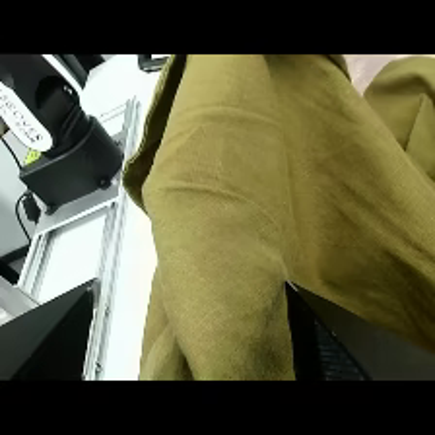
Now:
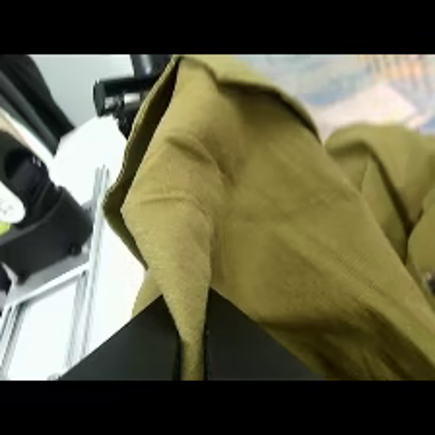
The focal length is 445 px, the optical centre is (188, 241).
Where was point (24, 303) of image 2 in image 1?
[53, 233]
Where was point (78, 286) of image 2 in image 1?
[107, 217]
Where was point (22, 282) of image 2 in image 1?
[51, 212]
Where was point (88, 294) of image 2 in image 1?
[117, 224]
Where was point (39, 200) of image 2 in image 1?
[69, 130]
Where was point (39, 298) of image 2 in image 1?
[68, 227]
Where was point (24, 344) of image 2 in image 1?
[53, 272]
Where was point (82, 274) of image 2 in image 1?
[111, 206]
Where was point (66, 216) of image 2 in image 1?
[97, 147]
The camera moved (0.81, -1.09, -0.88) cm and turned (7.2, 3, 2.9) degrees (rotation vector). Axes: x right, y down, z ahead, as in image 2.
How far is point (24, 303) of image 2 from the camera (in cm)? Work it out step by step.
Match in image 1: (53, 233)
Lens distortion: small
Corrected for the turn = (53, 233) rotated by (-7.2, -3, -2.9) degrees = (27, 297)
Shift in y = 297 - 303 = -6 px, too small to triangulate
Depth by eye ≈ 69.0 cm
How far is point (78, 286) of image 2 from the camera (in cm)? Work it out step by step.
Match in image 1: (107, 217)
Lens distortion: small
Corrected for the turn = (107, 217) rotated by (-7.2, -3, -2.9) degrees = (83, 278)
Shift in y = 278 - 286 = -8 px, too small to triangulate
Depth by eye ≈ 64.0 cm
